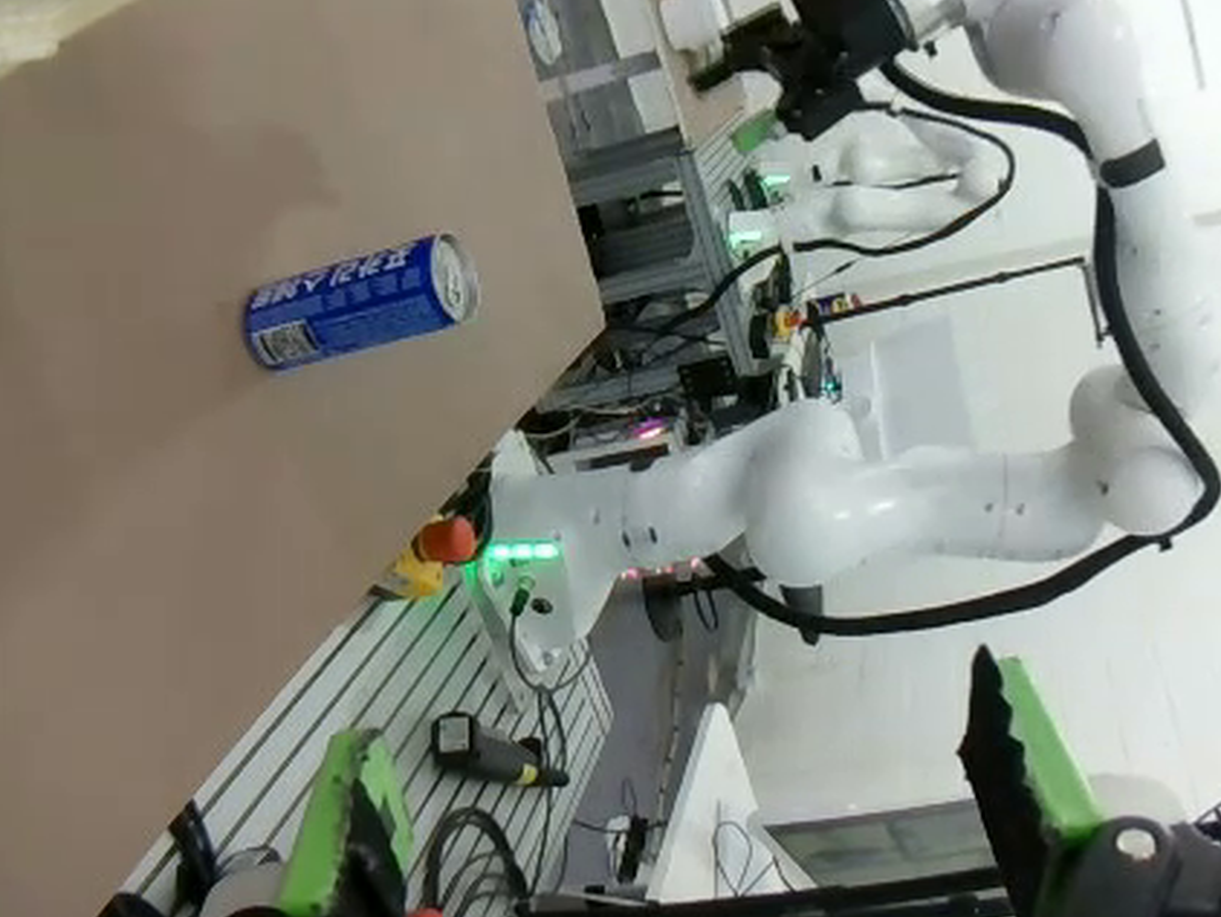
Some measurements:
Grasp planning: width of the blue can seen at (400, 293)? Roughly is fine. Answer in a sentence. The real width of the blue can seen at (400, 293) is roughly 50 mm.
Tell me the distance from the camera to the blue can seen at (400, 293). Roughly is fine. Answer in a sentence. Measured from the camera, the blue can seen at (400, 293) is 547 mm away.
